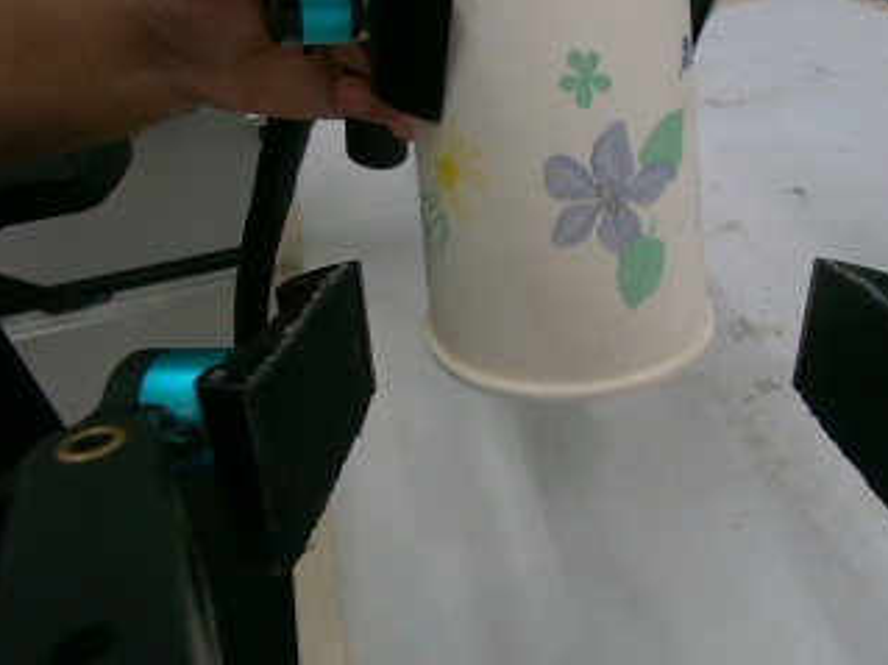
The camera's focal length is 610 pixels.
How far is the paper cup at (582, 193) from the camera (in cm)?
12.3
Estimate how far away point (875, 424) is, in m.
0.090
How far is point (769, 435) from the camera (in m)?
0.210
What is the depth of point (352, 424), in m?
0.101
